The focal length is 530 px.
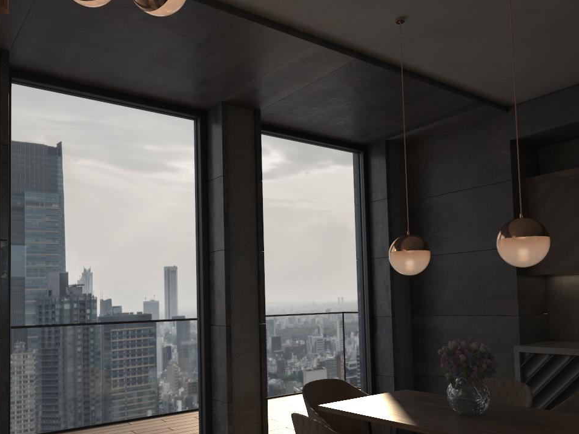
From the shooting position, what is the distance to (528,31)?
3.53 metres

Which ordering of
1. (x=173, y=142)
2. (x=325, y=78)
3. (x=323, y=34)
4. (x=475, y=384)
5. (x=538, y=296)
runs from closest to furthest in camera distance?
(x=475, y=384), (x=323, y=34), (x=325, y=78), (x=173, y=142), (x=538, y=296)

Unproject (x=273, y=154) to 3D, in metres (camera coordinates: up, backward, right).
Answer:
(0.58, -5.05, -0.15)

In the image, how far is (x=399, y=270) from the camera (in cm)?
308

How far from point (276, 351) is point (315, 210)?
1.43m

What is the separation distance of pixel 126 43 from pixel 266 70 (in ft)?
3.13

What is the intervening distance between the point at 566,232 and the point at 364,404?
2.55 meters

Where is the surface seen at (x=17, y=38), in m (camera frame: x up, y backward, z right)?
(1.07, -3.36, -1.64)

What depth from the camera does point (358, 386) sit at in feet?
17.3

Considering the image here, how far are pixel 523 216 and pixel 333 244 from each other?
5.79ft

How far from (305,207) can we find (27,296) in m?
2.58

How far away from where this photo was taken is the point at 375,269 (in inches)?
217

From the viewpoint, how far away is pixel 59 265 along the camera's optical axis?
375 centimetres

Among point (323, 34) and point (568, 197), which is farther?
point (568, 197)

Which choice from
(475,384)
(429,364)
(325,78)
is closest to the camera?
(475,384)

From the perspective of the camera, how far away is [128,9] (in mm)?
3083

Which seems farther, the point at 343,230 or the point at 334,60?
the point at 343,230

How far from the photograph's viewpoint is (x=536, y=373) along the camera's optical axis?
4282 mm

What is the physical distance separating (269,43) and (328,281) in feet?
8.18

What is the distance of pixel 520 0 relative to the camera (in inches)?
125

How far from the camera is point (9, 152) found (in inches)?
143

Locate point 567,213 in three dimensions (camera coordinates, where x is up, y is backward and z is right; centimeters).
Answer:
(2, -447, 232)
